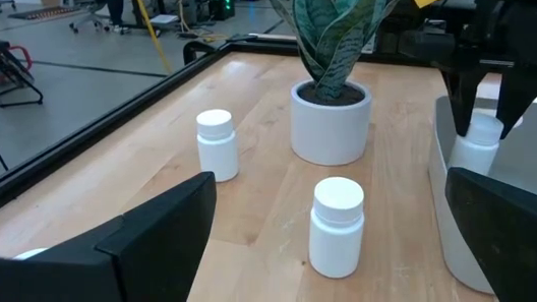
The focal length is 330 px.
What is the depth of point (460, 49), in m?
0.29
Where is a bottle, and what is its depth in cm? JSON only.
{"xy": [338, 209], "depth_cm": 22.7}
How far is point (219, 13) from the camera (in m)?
4.96
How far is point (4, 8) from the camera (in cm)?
463.6
